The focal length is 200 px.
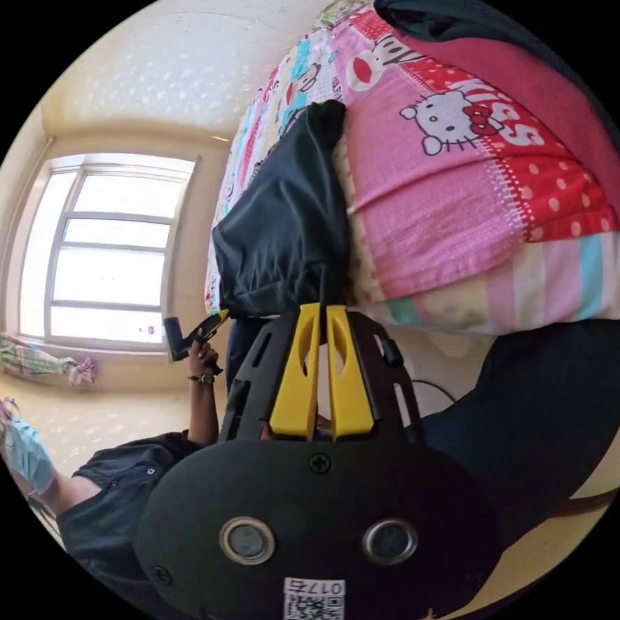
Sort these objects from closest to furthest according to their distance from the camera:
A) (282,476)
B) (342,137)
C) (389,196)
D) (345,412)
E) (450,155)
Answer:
(282,476) → (345,412) → (450,155) → (389,196) → (342,137)

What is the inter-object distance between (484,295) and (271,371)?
0.439 ft

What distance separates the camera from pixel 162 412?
96.1 cm

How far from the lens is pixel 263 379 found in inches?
2.91

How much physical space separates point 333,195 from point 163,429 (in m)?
1.325

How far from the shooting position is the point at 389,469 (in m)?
0.040

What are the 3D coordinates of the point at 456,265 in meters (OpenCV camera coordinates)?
(0.090, -0.028, 0.099)

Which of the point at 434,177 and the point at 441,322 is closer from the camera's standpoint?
the point at 434,177

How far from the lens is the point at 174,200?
1.448 m

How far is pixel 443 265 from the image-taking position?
4.19 inches

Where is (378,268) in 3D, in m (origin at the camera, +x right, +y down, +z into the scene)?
(0.055, -0.033, 0.149)

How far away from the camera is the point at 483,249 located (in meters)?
0.081

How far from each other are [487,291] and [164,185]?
2311mm

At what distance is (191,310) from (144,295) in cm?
47.6

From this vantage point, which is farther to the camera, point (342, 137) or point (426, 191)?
point (342, 137)

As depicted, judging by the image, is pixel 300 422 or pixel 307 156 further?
pixel 307 156

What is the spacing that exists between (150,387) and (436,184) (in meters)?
1.864

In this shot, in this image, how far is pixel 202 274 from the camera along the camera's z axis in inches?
57.02

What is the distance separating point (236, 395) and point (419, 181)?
0.164 meters

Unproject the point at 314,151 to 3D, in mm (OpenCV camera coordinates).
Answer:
(2, -170, 172)

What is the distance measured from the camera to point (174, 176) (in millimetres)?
1376

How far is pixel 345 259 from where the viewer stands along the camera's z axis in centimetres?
16.8

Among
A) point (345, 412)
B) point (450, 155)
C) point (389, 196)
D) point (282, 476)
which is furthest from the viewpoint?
point (389, 196)
